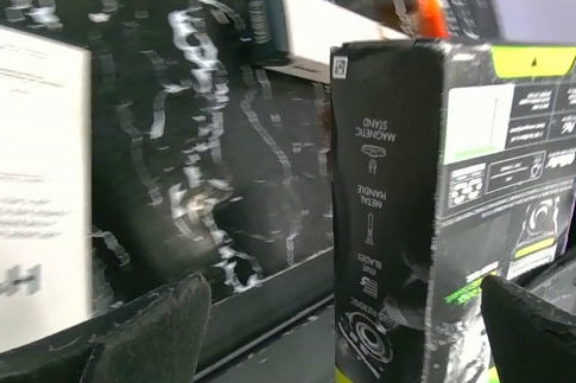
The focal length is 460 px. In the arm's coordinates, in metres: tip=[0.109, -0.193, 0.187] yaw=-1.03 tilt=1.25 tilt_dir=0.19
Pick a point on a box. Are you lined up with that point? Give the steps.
Box: pixel (460, 138)
Spot straight below the gripper: (129, 306)
Gap right in the picture ≈ 0.012 m
Gap up in the picture ≈ 0.044 m
Picture right, in the arm's axes = (cos(yaw), sin(yaw)) = (cos(-1.03), sin(-1.03)) = (0.515, -0.857)
Picture up, in the arm's axes = (-sin(yaw), cos(yaw)) = (0.857, 0.515)
Move = gap right × picture right + gap up × picture up = 0.012 × (0.515, -0.857) + 0.044 × (0.857, 0.515) = (0.044, 0.012) m
Target = tip + move = (0.109, -0.193) + (0.044, 0.012) = (0.153, -0.181) m
Length of the move = √(0.044² + 0.012²) = 0.046 m
Lined up (within 0.02 m)? 0.046 ≥ 0.02, so no
